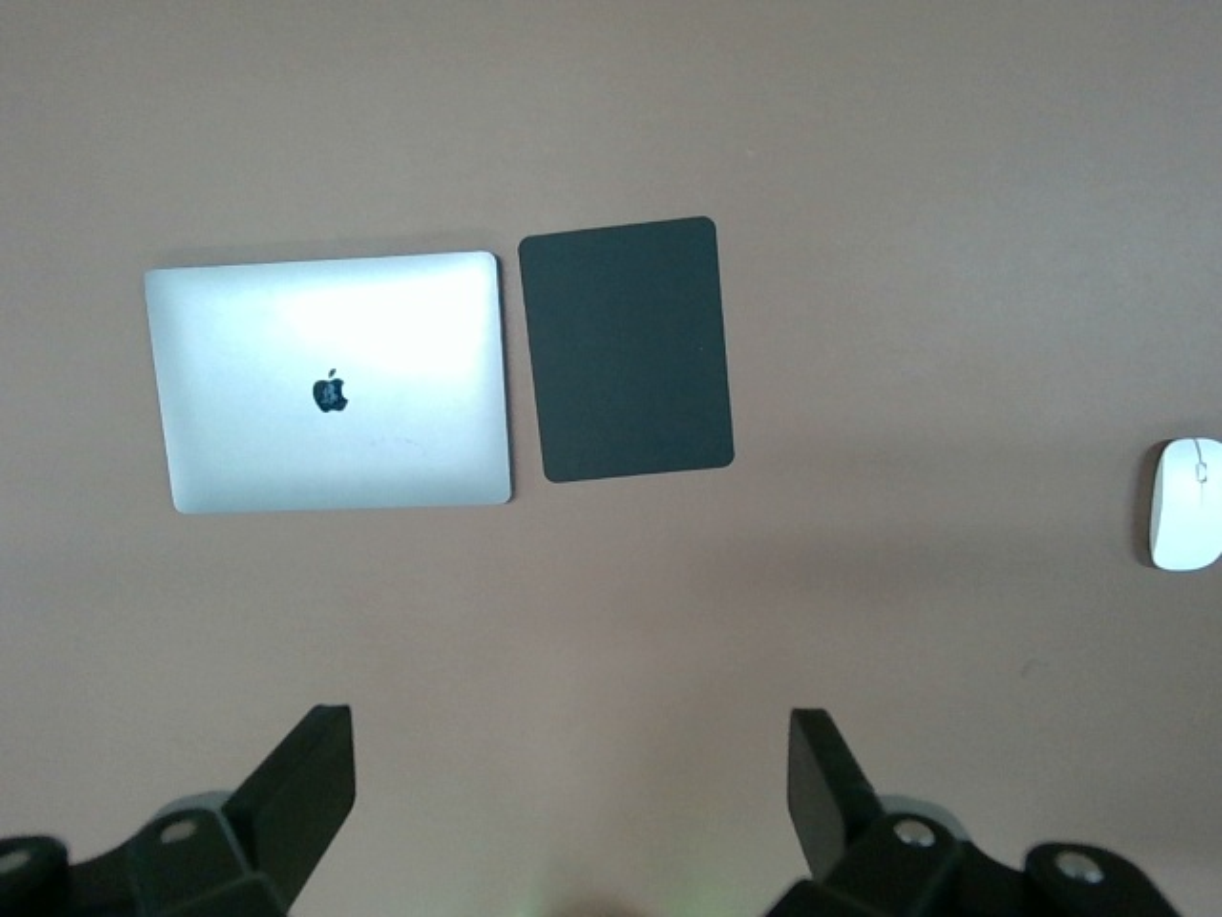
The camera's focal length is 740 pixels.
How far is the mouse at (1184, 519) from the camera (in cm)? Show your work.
Physical size ≈ 11.3 cm
Endpoints: (1184, 438), (1184, 570)
Size in pixels = 570 − 438 = 132 px
Depth = focal length × physical size ÷ size in pixels = 740 × 11.3 ÷ 132 = 63.3 cm
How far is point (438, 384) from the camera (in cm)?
62.6
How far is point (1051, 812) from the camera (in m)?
0.67
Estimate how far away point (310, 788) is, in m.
0.13
